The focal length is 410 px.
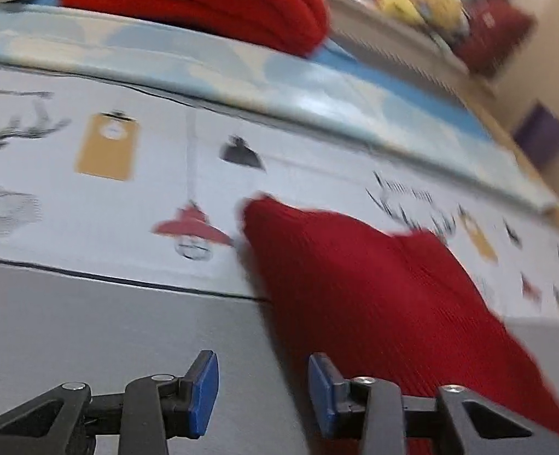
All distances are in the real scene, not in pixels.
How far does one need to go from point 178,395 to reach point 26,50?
0.601 meters

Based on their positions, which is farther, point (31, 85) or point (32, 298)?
point (31, 85)

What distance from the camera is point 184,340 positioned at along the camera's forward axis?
0.298 metres

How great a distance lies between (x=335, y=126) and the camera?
68.2 cm

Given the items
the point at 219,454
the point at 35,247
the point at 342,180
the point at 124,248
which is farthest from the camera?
the point at 342,180

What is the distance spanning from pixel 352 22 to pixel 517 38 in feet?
2.252

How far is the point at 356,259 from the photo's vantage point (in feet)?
1.035

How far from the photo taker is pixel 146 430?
7.1cm

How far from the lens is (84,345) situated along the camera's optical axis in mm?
259

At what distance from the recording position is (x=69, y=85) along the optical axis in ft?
1.524

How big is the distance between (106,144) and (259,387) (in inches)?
12.08

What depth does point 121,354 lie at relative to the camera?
0.877 feet

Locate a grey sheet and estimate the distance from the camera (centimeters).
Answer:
[5, 335], 23.3 centimeters

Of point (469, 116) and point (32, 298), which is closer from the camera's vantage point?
point (32, 298)

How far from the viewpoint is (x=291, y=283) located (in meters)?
0.317

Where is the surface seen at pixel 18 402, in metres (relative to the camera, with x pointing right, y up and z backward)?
(-0.171, -0.110, -0.207)

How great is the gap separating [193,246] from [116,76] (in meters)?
0.316

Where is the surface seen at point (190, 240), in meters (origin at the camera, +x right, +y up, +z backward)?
(-0.083, -0.011, -0.374)
